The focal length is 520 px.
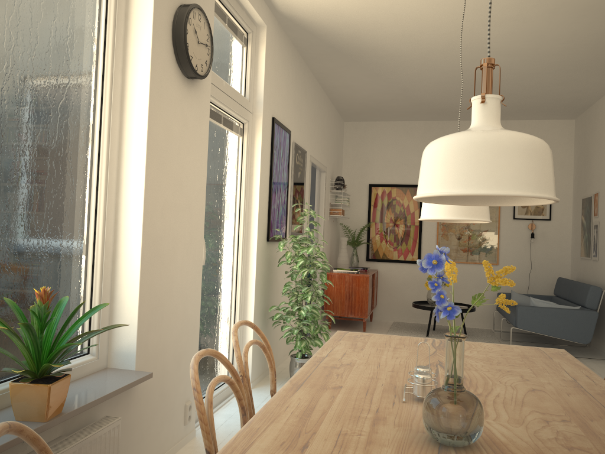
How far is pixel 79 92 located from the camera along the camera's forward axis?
2154mm

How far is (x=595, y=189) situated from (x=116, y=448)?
19.7 ft

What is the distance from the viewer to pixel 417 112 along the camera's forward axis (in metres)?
7.05

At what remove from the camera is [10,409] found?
1.76 m

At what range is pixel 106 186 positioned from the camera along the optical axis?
7.56 feet

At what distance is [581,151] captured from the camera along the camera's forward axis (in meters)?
6.77

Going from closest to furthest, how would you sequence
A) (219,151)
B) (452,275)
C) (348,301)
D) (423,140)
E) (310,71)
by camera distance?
(452,275) → (219,151) → (310,71) → (348,301) → (423,140)

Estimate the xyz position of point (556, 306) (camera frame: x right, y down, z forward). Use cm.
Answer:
(270, 89, 557)

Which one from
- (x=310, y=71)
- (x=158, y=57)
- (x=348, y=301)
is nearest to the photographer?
(x=158, y=57)

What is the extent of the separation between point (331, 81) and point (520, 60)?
6.43 ft

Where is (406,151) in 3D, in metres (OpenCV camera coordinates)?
(1.51, -1.05, 7.61)

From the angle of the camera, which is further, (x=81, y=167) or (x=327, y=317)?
(x=327, y=317)

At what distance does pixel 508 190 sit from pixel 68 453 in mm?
1665

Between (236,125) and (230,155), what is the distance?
0.84ft

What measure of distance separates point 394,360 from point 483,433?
2.10ft

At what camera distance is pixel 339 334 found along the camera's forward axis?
2.14 m

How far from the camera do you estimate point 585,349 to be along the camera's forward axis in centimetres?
604

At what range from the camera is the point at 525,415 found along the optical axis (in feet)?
3.99

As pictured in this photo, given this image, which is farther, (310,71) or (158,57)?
(310,71)

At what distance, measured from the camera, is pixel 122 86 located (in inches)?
94.0

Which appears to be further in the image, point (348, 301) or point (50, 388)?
point (348, 301)

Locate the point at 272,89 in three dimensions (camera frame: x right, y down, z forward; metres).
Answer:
(-0.24, -1.07, 4.18)

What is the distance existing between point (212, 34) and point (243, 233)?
4.79 feet
